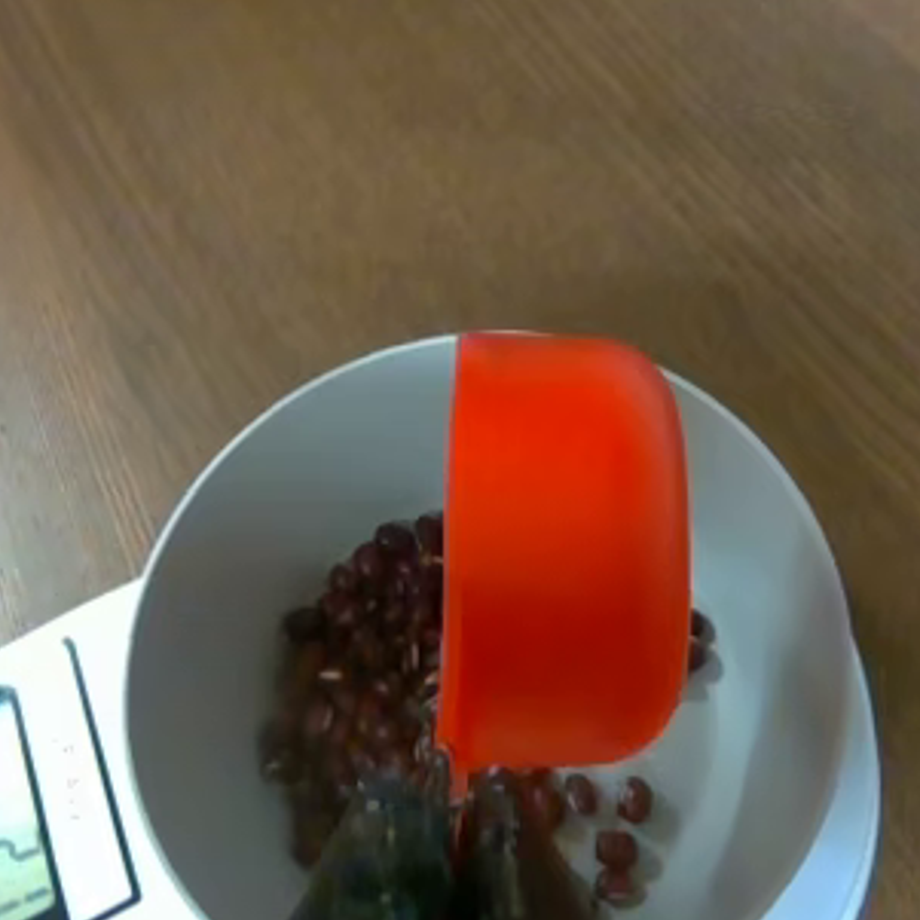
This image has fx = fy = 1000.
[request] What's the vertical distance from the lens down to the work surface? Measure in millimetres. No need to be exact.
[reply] 244 millimetres
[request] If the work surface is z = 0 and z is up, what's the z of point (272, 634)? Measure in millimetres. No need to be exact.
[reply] 60 millimetres
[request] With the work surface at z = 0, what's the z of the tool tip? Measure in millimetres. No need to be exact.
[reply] 145 millimetres
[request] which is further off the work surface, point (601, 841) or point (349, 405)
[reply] Point (349, 405)
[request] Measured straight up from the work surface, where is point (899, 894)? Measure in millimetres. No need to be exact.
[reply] 0 millimetres
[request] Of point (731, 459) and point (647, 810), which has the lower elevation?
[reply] Point (647, 810)
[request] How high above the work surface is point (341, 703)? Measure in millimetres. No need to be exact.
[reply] 52 millimetres
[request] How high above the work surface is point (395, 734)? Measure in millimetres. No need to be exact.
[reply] 50 millimetres
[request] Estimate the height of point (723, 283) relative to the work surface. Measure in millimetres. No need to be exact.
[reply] 0 millimetres
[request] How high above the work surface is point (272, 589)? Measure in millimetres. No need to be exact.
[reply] 63 millimetres
